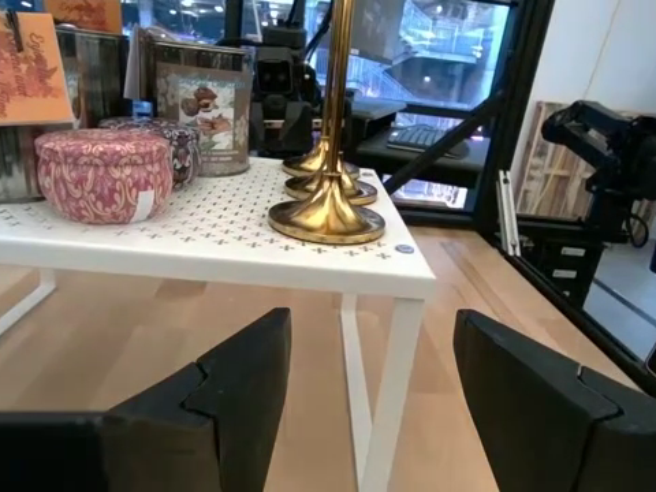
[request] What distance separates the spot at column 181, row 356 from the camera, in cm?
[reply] That's 37.3 cm.
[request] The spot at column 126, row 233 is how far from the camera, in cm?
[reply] 21.8 cm from the camera.
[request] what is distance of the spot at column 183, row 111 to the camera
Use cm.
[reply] It's about 31.6 cm away.
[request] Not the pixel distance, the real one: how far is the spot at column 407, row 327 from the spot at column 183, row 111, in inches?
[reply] That's roughly 8.6 in.
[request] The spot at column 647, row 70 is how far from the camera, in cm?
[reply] It's 298.0 cm away.
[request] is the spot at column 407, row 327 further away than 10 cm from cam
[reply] Yes
